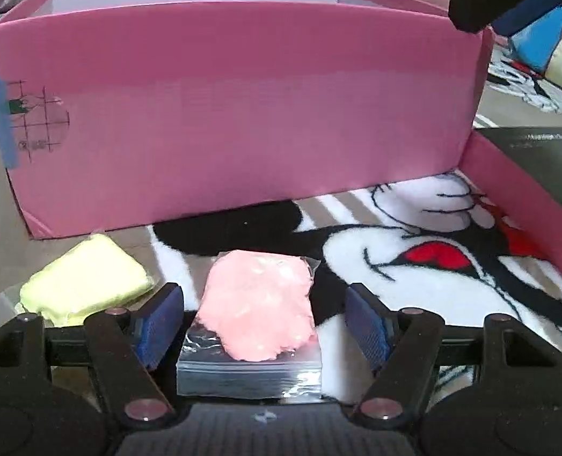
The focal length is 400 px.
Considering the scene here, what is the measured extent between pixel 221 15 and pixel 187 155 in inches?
2.64

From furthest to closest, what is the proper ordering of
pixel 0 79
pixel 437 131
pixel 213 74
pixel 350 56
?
pixel 437 131
pixel 350 56
pixel 213 74
pixel 0 79

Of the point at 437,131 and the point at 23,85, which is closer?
the point at 23,85

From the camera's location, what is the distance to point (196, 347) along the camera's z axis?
0.128 m

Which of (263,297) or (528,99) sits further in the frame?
(528,99)

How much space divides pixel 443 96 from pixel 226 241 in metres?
0.156

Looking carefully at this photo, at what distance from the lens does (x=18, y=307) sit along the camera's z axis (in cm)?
14.1

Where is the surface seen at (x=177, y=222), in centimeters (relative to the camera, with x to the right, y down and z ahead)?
(-5.3, -0.3, 20.2)

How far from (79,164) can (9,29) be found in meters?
0.070

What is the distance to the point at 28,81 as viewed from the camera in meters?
0.131

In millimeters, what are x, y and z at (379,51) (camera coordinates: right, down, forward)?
(51, -89, 186)

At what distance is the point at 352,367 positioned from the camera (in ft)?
0.473

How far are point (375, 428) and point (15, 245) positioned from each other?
0.187m

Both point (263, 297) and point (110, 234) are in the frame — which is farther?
point (110, 234)

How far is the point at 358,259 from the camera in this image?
0.638ft

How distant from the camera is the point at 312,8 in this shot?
15.9 cm

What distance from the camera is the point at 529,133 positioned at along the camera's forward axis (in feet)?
0.896

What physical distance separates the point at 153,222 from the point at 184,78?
0.077m

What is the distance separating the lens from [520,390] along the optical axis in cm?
6.1

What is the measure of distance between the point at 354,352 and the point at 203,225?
0.100 m

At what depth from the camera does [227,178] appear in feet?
0.659

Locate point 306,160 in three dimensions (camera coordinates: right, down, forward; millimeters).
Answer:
(14, -36, 213)

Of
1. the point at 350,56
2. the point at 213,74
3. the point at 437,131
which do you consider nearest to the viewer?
the point at 213,74
